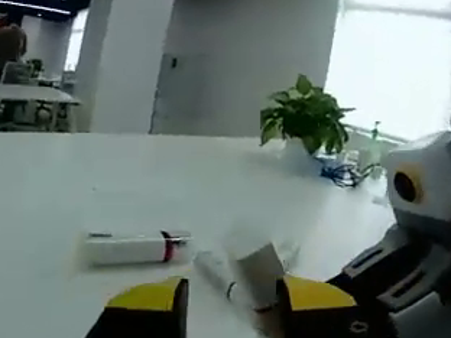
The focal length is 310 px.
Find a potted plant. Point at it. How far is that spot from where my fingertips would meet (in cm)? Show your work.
Where the fingertips would meet: pixel (222, 256), depth ≈ 12.4 cm
Potted plant: pixel (305, 119), depth ≈ 114.9 cm
Ahead = object depth − fingertip depth = 114.9 − 12.4 = 102.5 cm
Right of the fingertips ≈ 30.1 cm
Down from the fingertips ≈ -12.7 cm
Total distance = √(ahead² + right² + down²) = √(102.5² + 30.1² + (-12.7)²) = 107.6 cm
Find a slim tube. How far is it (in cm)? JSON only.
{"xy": [214, 270], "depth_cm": 38.6}
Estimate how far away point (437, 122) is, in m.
1.98
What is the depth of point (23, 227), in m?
0.39
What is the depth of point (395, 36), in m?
2.19
